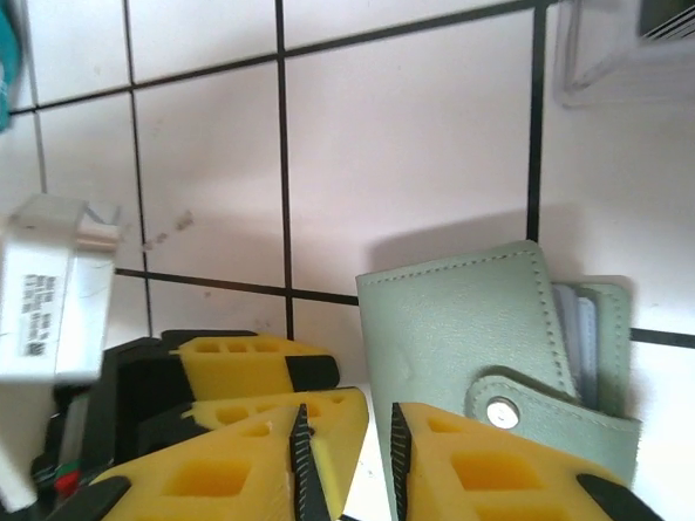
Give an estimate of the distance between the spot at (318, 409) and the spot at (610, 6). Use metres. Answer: approx. 0.149 metres
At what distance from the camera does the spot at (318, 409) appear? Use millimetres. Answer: approx. 152 millimetres
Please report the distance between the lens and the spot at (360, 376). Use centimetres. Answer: approx. 19.2 centimetres
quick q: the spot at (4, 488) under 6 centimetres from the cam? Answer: no
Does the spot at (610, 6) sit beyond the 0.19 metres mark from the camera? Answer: no
